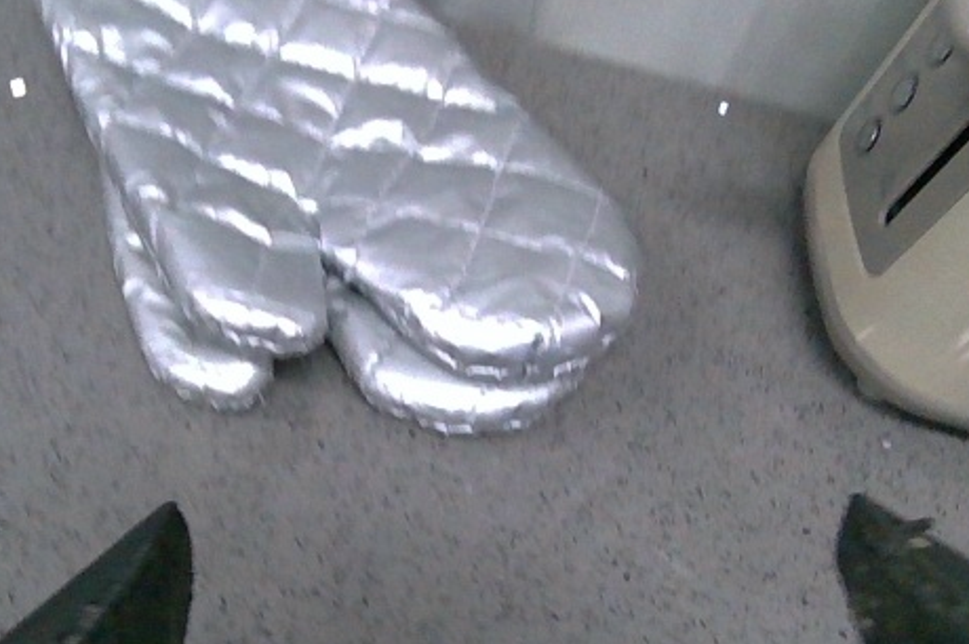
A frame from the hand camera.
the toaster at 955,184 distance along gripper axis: 0.183 metres.
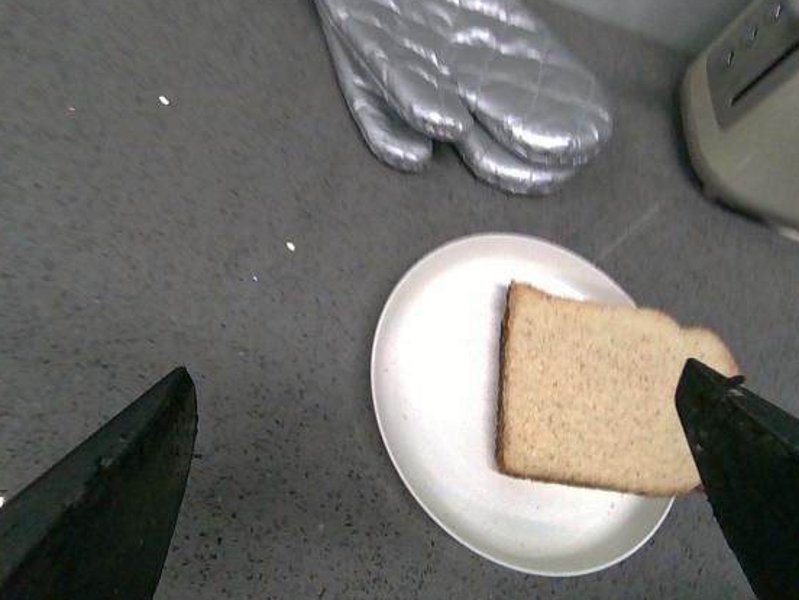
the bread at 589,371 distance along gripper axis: 0.174 metres.
